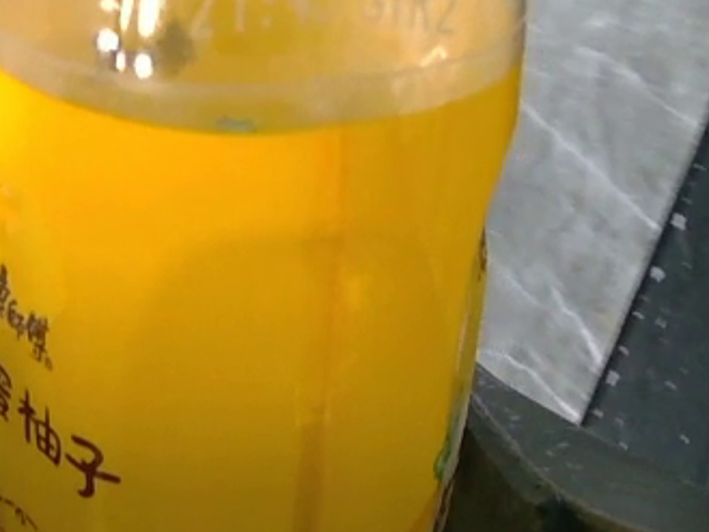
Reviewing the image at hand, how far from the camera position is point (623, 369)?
316mm

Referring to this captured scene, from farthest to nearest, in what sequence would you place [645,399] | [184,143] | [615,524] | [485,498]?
1. [645,399]
2. [485,498]
3. [184,143]
4. [615,524]

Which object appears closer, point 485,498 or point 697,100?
point 485,498

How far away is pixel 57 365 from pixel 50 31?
31 mm

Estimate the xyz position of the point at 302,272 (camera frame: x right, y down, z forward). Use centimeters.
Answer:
(-0.5, 0.1, 7.8)

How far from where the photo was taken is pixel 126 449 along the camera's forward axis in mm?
79

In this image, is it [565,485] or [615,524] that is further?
[565,485]

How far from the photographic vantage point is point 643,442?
313 mm

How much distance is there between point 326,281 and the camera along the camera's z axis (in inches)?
3.10

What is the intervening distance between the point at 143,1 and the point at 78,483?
4.3cm

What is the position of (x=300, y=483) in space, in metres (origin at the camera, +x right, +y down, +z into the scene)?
(-0.005, 0.020, 0.078)

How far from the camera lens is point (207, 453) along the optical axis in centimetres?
7.9

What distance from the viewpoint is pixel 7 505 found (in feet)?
0.22

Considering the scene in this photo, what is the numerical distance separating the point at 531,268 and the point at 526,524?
0.29 metres

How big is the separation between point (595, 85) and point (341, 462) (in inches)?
10.82

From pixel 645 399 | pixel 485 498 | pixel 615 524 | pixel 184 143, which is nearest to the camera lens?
pixel 615 524

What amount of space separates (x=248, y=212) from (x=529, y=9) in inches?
11.25

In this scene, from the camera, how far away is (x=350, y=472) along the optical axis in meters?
0.09

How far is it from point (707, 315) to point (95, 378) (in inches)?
11.09

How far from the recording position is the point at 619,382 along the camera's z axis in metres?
0.32

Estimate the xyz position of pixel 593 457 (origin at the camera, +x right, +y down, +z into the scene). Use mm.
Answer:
(24, 19, 90)

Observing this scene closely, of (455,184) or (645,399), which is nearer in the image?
(455,184)

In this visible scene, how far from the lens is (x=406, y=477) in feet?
0.29
